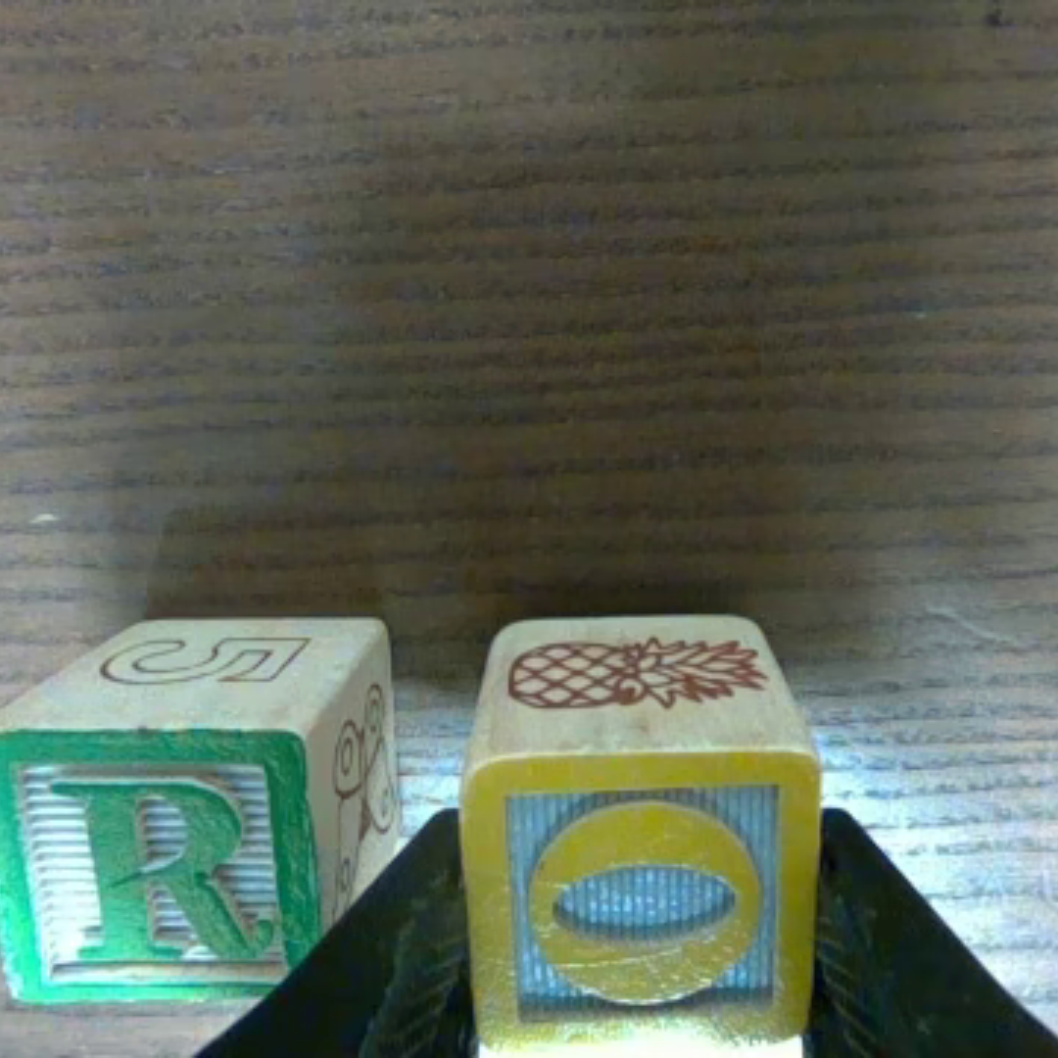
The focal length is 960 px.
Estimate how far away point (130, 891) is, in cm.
8.6
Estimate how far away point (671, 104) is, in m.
0.099
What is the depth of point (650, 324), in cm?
10.4
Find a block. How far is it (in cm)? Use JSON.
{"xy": [189, 809], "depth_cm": 8.4}
